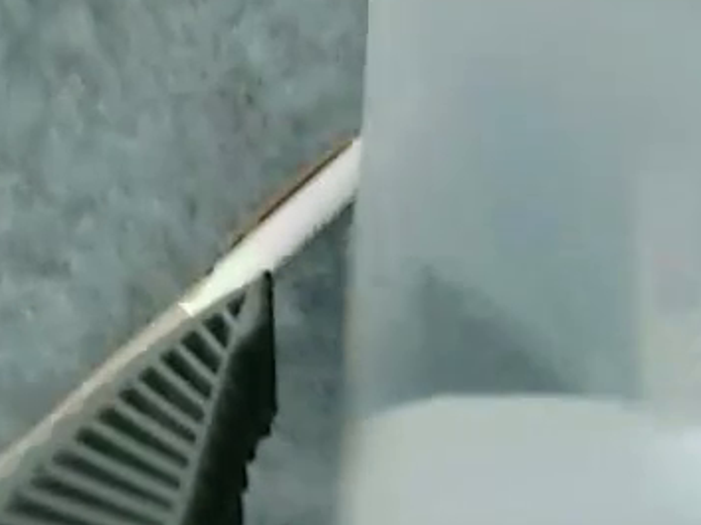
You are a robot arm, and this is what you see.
closer: the spot at pixel (x=525, y=143) or the spot at pixel (x=288, y=66): The spot at pixel (x=525, y=143).
est. distance the spot at pixel (x=525, y=143) to the spot at pixel (x=52, y=314): 11.8cm.
the spot at pixel (x=319, y=153) vs the spot at pixel (x=385, y=189) nearer: The spot at pixel (x=385, y=189).
nearest pick (the spot at pixel (x=52, y=314), the spot at pixel (x=74, y=482)): The spot at pixel (x=74, y=482).
